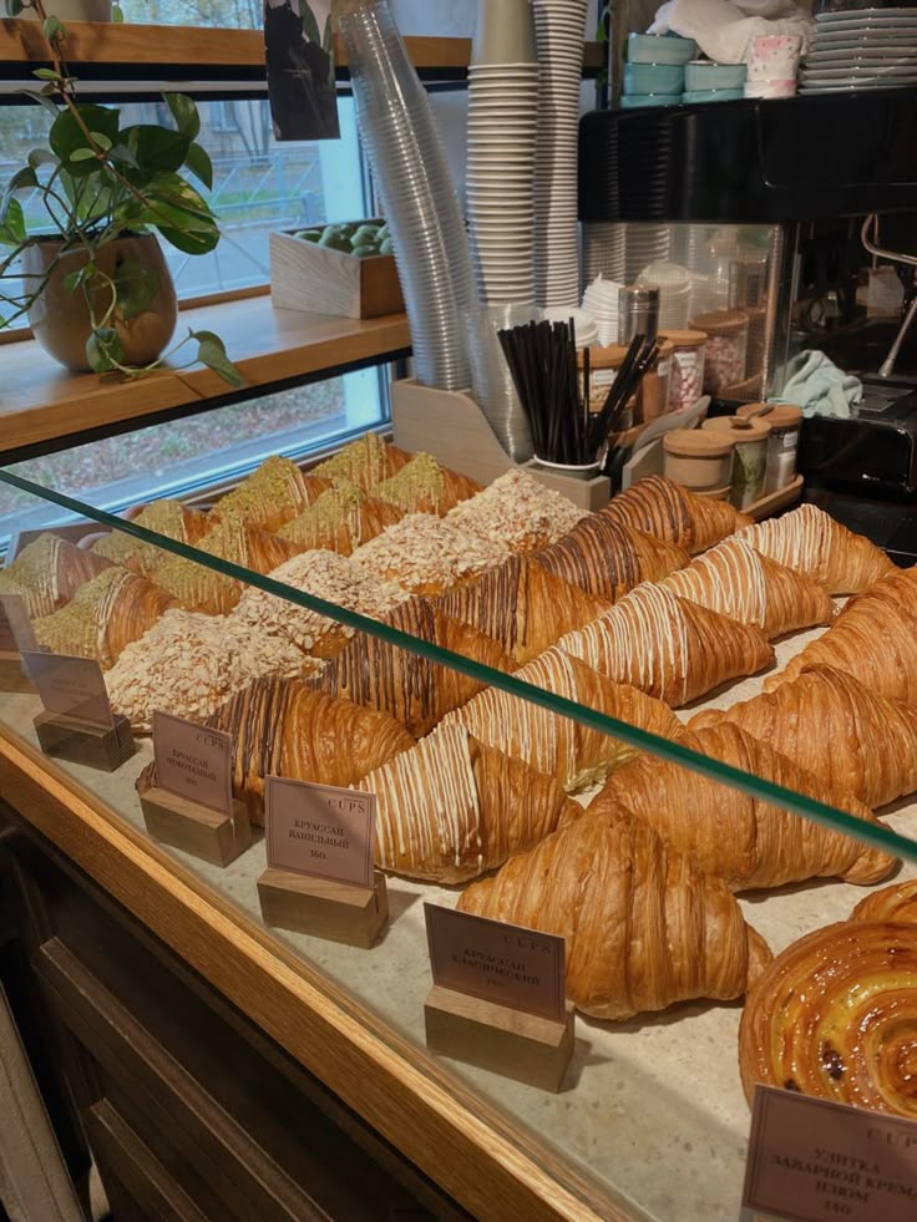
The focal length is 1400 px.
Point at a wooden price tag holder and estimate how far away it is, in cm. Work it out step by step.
Position in the image: (486, 995)
Edges: (429, 903), (558, 1090)
Span in the image = √((558 - 429)² + (1090 - 903)²) = 227 px
Physical span ≈ 10.8 cm
Depth = focal length · physical span / span in the image = 1400 · 10.8 / 227 = 66.6 cm
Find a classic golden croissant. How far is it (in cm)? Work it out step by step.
Position in the image: (626, 917)
Edges: (503, 867), (760, 972)
Span in the image = √((760 - 503)² + (972 - 867)²) = 278 px
Physical span ≈ 13.6 cm
Depth = focal length · physical span / span in the image = 1400 · 13.6 / 278 = 68.5 cm
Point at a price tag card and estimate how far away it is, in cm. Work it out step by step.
Position in the image: (496, 961)
Edges: (426, 929), (563, 992)
Span in the image = √((563 - 426)² + (992 - 929)²) = 151 px
Physical span ≈ 7.1 cm
Depth = focal length · physical span / span in the image = 1400 · 7.1 / 151 = 65.8 cm
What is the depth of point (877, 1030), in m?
0.617
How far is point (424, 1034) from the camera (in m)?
0.692
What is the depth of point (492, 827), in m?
0.772
